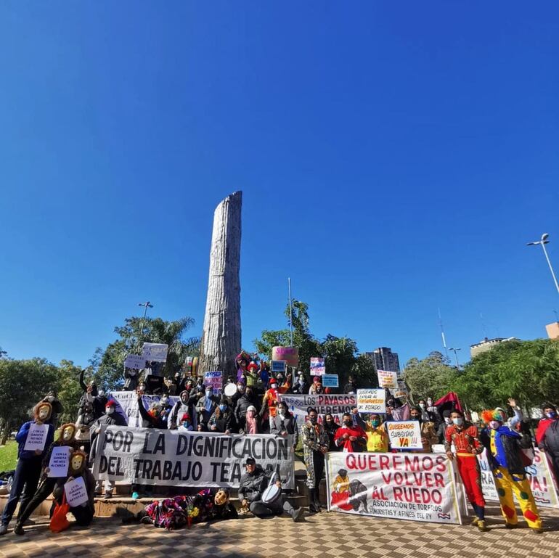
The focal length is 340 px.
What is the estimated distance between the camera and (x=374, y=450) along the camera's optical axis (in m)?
7.46

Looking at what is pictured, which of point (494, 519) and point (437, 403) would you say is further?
point (437, 403)

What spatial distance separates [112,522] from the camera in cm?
563

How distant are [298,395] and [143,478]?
17.7 ft

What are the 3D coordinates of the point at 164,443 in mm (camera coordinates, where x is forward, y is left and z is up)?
(6867, 2324, -3328)

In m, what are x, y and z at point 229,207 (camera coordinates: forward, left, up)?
(13.02, 1.90, 2.75)

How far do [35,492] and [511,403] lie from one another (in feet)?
28.4

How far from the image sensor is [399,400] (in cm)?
1156

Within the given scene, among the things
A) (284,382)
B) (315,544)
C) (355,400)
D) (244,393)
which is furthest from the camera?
(284,382)

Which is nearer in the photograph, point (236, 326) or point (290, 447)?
point (290, 447)

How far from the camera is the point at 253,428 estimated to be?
7.72 metres

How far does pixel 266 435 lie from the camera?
7.18 metres

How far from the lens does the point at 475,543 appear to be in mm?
4672

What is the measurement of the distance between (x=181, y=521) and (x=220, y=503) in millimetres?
760

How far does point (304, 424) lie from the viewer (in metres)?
7.16

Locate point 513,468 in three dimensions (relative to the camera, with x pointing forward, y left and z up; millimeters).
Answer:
(5398, -3717, -3008)

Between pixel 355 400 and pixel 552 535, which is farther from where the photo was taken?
pixel 355 400

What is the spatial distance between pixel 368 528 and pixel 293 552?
1.68 meters

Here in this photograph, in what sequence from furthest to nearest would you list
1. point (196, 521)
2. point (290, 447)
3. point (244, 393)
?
point (244, 393) → point (290, 447) → point (196, 521)

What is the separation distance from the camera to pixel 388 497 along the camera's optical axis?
6.11 m

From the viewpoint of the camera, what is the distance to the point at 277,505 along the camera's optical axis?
614 centimetres

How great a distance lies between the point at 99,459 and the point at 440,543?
6.10 metres

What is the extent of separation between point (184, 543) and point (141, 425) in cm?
383
